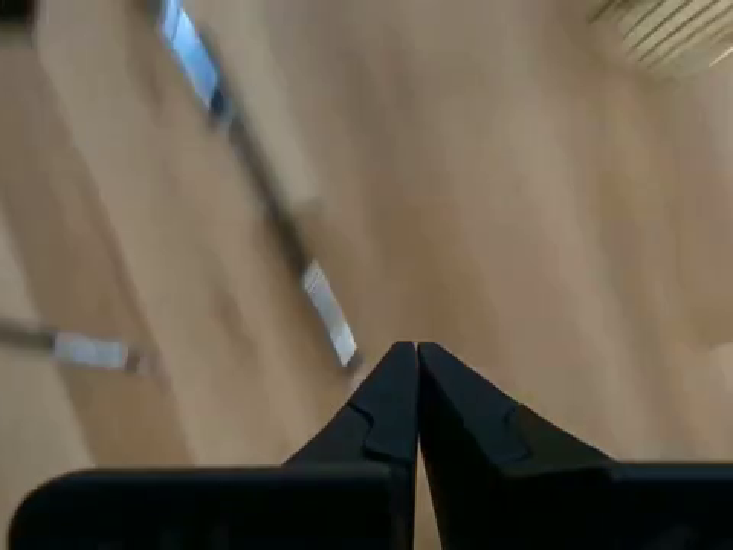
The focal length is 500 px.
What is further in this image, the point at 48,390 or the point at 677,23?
the point at 48,390

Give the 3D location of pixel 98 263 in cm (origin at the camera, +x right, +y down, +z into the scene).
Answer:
(-11.4, -0.5, 21.3)

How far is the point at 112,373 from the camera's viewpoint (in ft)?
0.706

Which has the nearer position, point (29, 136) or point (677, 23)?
point (677, 23)

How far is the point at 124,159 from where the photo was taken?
0.688ft

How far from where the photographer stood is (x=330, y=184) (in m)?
0.207

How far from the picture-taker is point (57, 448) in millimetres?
218

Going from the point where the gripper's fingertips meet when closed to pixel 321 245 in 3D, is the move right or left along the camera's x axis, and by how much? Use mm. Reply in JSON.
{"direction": "left", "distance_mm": 31}

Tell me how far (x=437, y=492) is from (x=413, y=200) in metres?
0.138

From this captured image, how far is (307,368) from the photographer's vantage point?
212 millimetres

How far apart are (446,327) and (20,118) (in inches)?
7.91

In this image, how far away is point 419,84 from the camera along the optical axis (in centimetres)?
20.3

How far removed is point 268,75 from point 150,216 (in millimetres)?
77

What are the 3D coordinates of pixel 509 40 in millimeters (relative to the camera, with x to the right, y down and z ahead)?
(59, -96, 200)

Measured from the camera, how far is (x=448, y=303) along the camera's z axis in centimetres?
20.8

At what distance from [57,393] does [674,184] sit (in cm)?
27.8

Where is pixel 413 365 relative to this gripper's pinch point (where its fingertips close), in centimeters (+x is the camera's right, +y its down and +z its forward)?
(-0.4, -0.2, -1.9)

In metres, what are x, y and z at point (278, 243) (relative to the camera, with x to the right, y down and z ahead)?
(-0.037, -0.013, 0.209)

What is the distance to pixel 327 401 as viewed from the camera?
0.696 feet

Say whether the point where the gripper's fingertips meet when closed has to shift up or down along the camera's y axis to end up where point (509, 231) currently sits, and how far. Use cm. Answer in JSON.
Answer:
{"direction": "up", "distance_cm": 3.7}

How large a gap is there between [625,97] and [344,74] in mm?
116

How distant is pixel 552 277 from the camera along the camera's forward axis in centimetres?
20.5

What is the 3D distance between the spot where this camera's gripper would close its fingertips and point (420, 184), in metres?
0.112

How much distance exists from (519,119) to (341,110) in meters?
0.074
